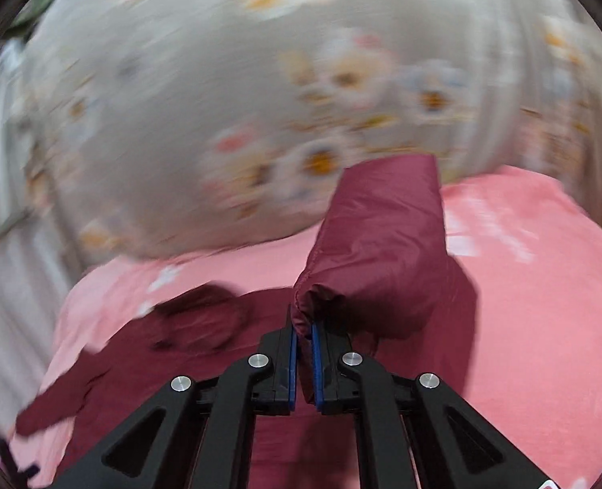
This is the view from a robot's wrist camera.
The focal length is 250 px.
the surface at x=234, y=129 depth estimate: 17.0 inches
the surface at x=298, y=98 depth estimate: 16.3 inches
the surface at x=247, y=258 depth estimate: 23.1 inches
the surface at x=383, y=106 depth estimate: 17.4 inches
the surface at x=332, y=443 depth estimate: 7.2 inches
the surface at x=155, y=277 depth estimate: 25.0 inches
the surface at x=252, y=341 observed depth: 13.5 inches
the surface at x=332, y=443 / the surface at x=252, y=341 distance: 7.8 inches
